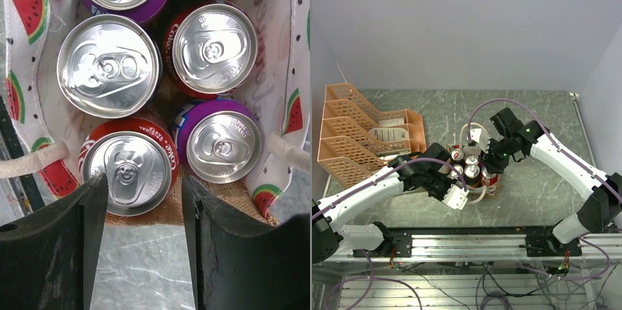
Input: In this wrist-cam shot, is the red Coke can at (128, 176) on the left or the right side of the fingers? Format: JSON
Output: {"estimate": "left"}
Input: Left or right: which way must the jaws travel to line up with the purple Fanta can at (220, 145)? Format: JSON
Output: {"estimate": "right"}
Input: How far is the canvas bag at (19, 102) from my fingertips (cm)? Round it. Format: JSON
Output: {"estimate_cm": 9}
Input: How far is it, along the gripper's heading, from the fingertips to the purple Fanta can at (220, 145) (cm)? Round it. Format: JSON
Output: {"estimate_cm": 4}
